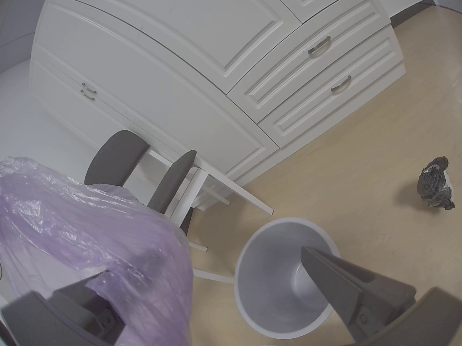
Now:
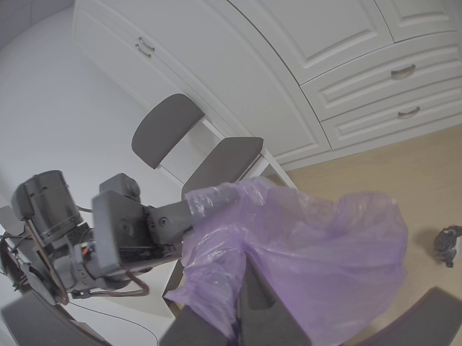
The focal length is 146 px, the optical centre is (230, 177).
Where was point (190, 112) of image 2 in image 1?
[136, 145]
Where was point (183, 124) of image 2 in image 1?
[130, 158]
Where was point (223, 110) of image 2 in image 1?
[165, 138]
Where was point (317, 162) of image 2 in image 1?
[271, 166]
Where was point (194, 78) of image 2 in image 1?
[133, 112]
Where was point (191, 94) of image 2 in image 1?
[134, 128]
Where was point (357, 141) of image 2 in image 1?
[301, 132]
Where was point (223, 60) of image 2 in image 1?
[154, 89]
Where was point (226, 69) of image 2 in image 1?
[158, 98]
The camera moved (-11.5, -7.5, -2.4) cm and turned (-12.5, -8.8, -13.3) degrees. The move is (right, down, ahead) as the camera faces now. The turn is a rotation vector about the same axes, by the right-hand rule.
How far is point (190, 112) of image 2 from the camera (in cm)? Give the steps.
Match in image 1: (136, 145)
Lens distortion: too large to triangulate
Estimated depth ≈ 67.2 cm
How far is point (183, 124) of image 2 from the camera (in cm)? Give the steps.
Match in image 1: (130, 158)
Lens distortion: too large to triangulate
Estimated depth ≈ 67.5 cm
